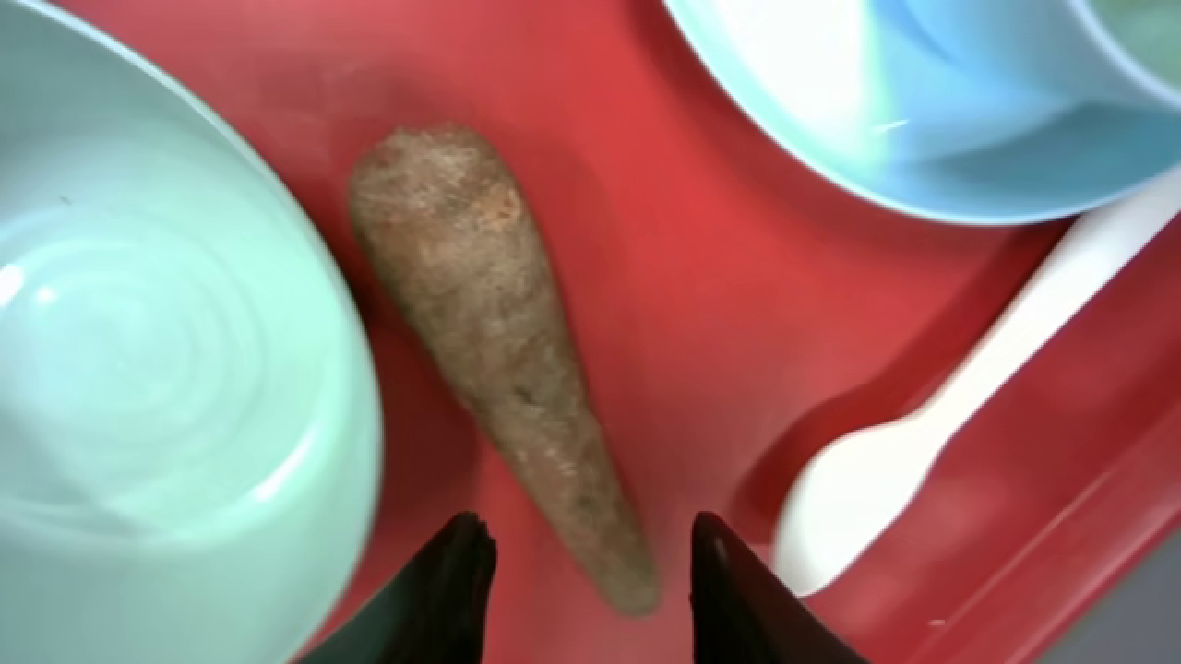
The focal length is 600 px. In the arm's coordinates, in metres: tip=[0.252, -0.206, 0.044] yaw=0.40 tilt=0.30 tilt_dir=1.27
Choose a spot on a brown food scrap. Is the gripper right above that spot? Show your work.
Brown food scrap: at (491, 351)
Going straight down, the gripper lands at: (554, 457)
Gap right in the image ~ -0.012 m
Gap up in the image ~ 0.025 m
Image right, in the arm's axes = (cos(yaw), sin(yaw)) = (cos(0.40), sin(0.40)) = (0.921, 0.389)
Image up, in the arm's axes = (-sin(yaw), cos(yaw)) = (-0.389, 0.921)
Move = gap right * image right + gap up * image up = -0.012 * (0.921, 0.389) + 0.025 * (-0.389, 0.921) = (-0.021, 0.018) m
New position = tip + move = (0.252, -0.206) + (-0.021, 0.018) = (0.231, -0.188) m
Distance to move = sqrt((-0.021)**2 + 0.018**2) = 0.028 m
Lined up (within 0.02 m)? 0.028 >= 0.02, so no
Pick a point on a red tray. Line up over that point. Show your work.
Red tray: at (740, 332)
Going straight down, the gripper lands at: (554, 457)
Gap right in the image ~ 0.051 m
Gap up in the image ~ 0.021 m
Image right, in the arm's axes = (cos(yaw), sin(yaw)) = (cos(0.40), sin(0.40)) = (0.921, 0.389)
Image up, in the arm's axes = (-sin(yaw), cos(yaw)) = (-0.389, 0.921)
Move = gap right * image right + gap up * image up = 0.051 * (0.921, 0.389) + 0.021 * (-0.389, 0.921) = (0.039, 0.039) m
New position = tip + move = (0.252, -0.206) + (0.039, 0.039) = (0.291, -0.167) m
Distance to move = sqrt(0.039**2 + 0.039**2) = 0.055 m
Already lined up (within 0.02 m)? 0.055 >= 0.02, so no
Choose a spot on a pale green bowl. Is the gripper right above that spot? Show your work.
Pale green bowl: at (150, 369)
Going straight down, the gripper lands at: (554, 457)
Gap right in the image ~ -0.085 m
Gap up in the image ~ 0.017 m
Image right, in the arm's axes = (cos(yaw), sin(yaw)) = (cos(0.40), sin(0.40)) = (0.921, 0.389)
Image up, in the arm's axes = (-sin(yaw), cos(yaw)) = (-0.389, 0.921)
Move = gap right * image right + gap up * image up = -0.085 * (0.921, 0.389) + 0.017 * (-0.389, 0.921) = (-0.085, -0.017) m
New position = tip + move = (0.252, -0.206) + (-0.085, -0.017) = (0.167, -0.223) m
Distance to move = sqrt((-0.085)**2 + (-0.017)**2) = 0.087 m
Lined up (within 0.02 m)? 0.087 >= 0.02, so no
